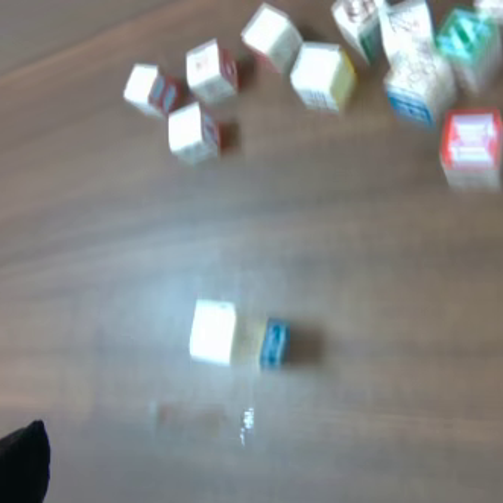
Question: Does the bee cube at pixel (154,93) measure less than 20 mm from side to side?
Answer: No

Question: the football cube at pixel (193,129), width
Reply in plain English.
Answer: That'd be about 40 mm.

Question: Based on this photo, what's the distance between the bee cube at pixel (154,93) and the football cube at pixel (193,129)? Reply in plain English.
Answer: About 70 mm apart.

